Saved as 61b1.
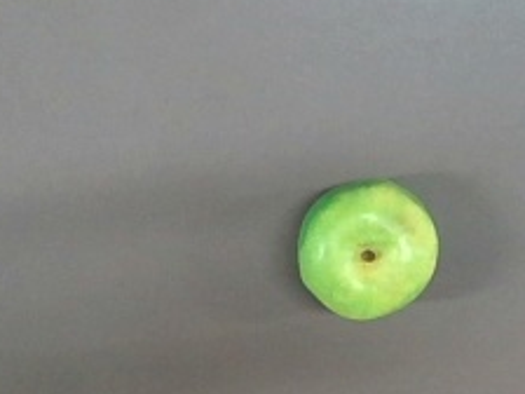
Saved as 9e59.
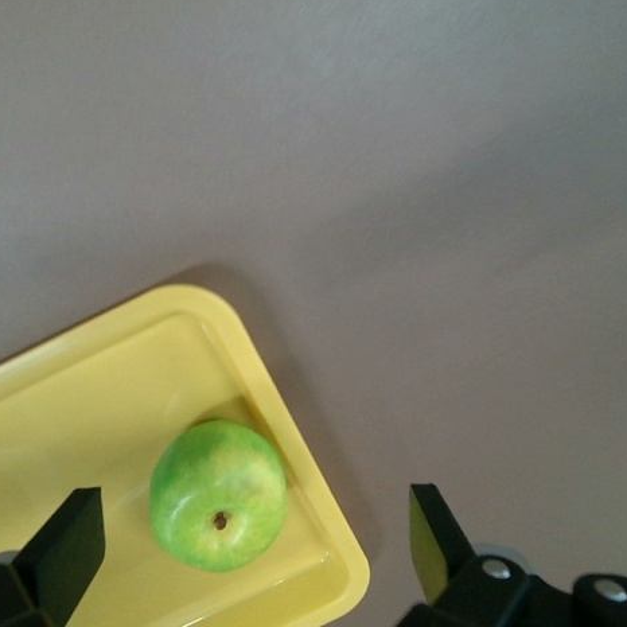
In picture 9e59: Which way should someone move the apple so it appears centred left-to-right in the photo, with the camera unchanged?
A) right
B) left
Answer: A) right
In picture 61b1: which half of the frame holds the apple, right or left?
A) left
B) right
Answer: B) right
